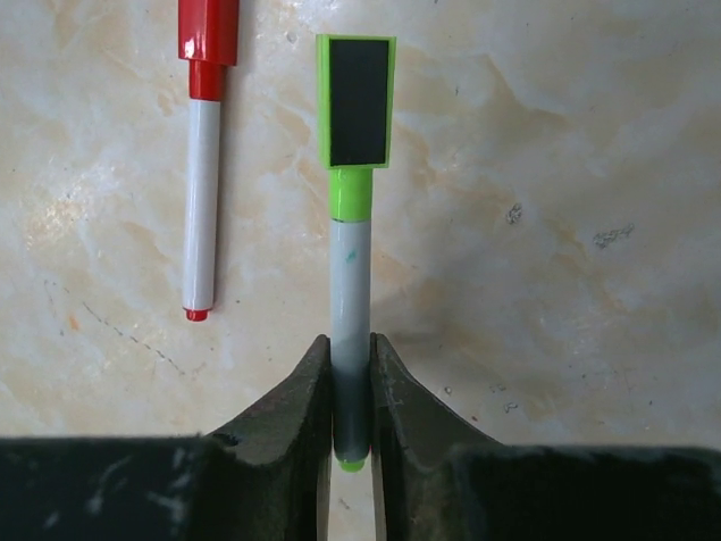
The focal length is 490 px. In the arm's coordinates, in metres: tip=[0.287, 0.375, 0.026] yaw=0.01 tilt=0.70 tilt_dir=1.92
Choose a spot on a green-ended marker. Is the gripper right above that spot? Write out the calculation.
Green-ended marker: pixel (354, 57)
Where the gripper would land: (361, 334)
Gap right in the picture: about 0.014 m
Gap up in the picture: about 0.072 m
Picture right, in the arm's axes = (cos(yaw), sin(yaw)) = (cos(0.01), sin(0.01)) = (1.000, 0.010)
Picture up, in the arm's axes = (-sin(yaw), cos(yaw)) = (-0.010, 1.000)
Move = gap right * picture right + gap up * picture up = 0.014 * (1.000, 0.010) + 0.072 * (-0.010, 1.000) = (0.013, 0.072) m
New position = tip + move = (0.287, 0.375) + (0.013, 0.072) = (0.300, 0.447) m
Distance to move = sqrt(0.013^2 + 0.072^2) = 0.073 m
Lined up (within 0.02 m)? 0.073 >= 0.02, so no
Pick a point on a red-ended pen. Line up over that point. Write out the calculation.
Red-ended pen: pixel (198, 48)
Where the gripper would land: (361, 334)
Gap right in the picture: about -0.044 m
Gap up in the picture: about 0.084 m
Picture right, in the arm's axes = (cos(yaw), sin(yaw)) = (cos(0.01), sin(0.01)) = (1.000, 0.010)
Picture up, in the arm's axes = (-sin(yaw), cos(yaw)) = (-0.010, 1.000)
Move = gap right * picture right + gap up * picture up = -0.044 * (1.000, 0.010) + 0.084 * (-0.010, 1.000) = (-0.045, 0.084) m
New position = tip + move = (0.287, 0.375) + (-0.045, 0.084) = (0.242, 0.459) m
Distance to move = sqrt((-0.045)^2 + 0.084^2) = 0.095 m
Lined up before the move (within 0.02 m)? 0.095 >= 0.02, so no
